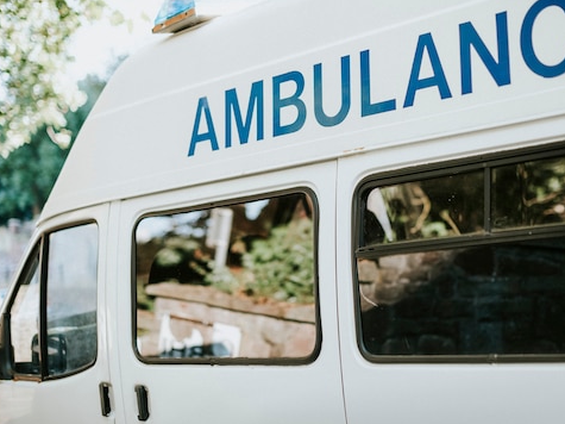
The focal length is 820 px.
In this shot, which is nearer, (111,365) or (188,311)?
(111,365)

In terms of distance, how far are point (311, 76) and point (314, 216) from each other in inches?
20.9

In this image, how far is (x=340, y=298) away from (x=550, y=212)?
2.61 ft

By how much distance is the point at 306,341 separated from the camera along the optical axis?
11.2 ft

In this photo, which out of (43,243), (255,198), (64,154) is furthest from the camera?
(64,154)

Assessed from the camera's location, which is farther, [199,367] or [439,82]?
[199,367]

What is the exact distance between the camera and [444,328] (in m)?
2.82

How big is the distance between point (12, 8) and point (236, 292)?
753 centimetres

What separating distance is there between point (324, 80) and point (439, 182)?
63 centimetres

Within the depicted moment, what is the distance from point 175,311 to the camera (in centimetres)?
432

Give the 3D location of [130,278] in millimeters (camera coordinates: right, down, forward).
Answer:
(-692, 301, 3779)

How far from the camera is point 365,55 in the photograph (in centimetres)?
294

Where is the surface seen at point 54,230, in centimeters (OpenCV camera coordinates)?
(-114, 9, 417)

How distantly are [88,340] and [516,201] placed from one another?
7.44 feet

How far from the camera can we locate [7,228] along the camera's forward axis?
3653cm

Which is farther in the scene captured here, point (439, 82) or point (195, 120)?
point (195, 120)

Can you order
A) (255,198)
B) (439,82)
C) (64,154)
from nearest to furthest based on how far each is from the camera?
1. (439,82)
2. (255,198)
3. (64,154)

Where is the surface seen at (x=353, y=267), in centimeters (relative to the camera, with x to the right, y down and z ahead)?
(25, 20, 290)

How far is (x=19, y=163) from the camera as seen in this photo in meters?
30.5

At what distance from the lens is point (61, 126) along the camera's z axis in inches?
465

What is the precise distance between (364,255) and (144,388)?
4.19ft

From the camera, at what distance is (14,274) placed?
4.22 m

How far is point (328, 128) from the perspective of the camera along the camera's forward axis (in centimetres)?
301
